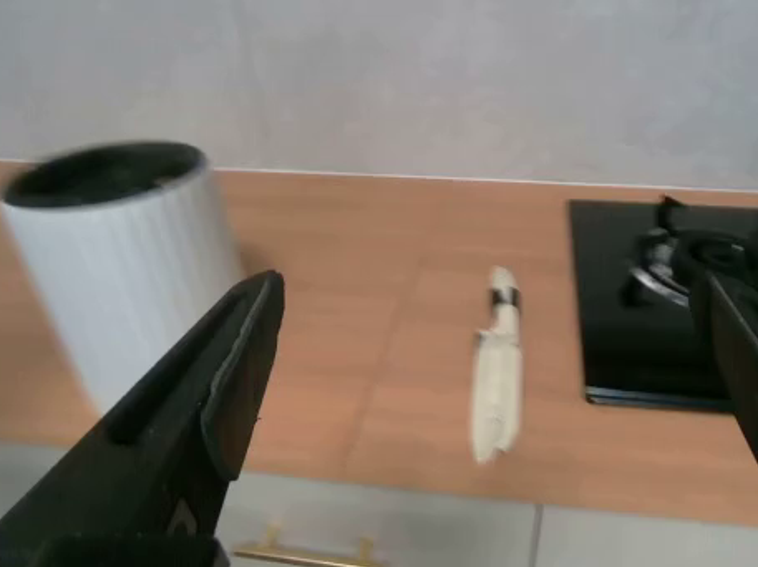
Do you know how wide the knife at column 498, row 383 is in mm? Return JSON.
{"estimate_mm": 43}
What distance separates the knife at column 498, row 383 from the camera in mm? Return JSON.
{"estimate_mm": 467}
